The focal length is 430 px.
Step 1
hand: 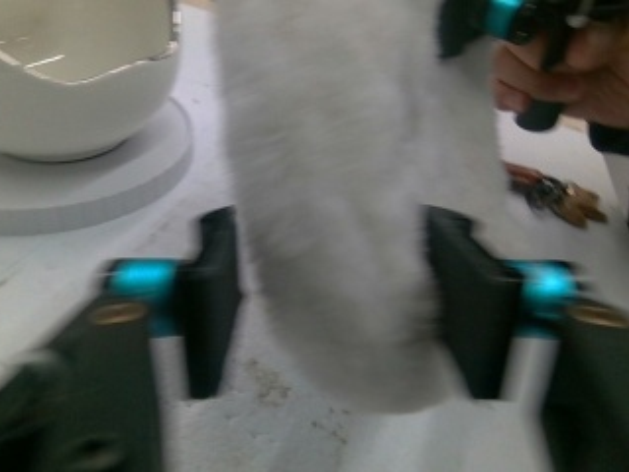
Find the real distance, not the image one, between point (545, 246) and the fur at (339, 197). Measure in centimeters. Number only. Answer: 22
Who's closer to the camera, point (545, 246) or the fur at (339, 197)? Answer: fur at (339, 197)
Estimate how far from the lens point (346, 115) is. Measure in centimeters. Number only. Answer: 11
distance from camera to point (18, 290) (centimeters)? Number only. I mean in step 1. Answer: 17
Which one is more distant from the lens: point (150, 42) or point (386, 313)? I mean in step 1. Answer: point (150, 42)
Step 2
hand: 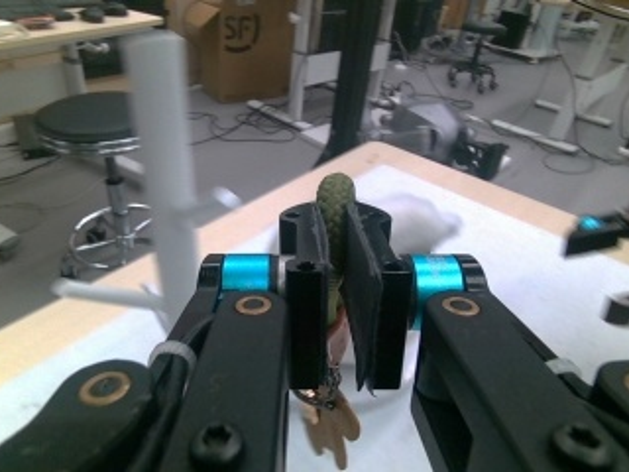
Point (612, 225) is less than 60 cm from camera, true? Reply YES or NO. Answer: YES.
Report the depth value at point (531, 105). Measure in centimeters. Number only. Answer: 334
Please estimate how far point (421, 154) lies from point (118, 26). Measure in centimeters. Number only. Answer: 141
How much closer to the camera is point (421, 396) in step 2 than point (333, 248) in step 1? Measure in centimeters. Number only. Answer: 3
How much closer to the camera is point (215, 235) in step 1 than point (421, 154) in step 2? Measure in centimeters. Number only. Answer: 201
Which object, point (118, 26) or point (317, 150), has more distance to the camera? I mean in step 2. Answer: point (317, 150)
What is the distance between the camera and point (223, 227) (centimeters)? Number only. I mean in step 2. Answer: 50
